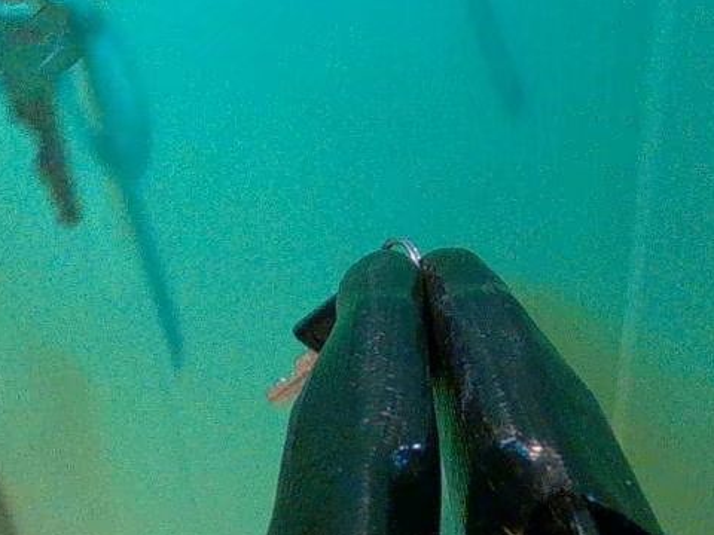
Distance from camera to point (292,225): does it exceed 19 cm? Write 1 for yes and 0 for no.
0
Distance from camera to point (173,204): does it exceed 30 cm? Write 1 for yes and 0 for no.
0
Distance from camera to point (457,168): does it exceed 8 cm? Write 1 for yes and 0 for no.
1
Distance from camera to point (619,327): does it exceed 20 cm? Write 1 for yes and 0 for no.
0
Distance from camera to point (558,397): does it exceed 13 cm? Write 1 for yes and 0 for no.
0
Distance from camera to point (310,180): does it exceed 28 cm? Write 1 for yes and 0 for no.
0
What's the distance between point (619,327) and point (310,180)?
The direct distance between point (619,327) and point (310,180) works out to 7.1 cm.
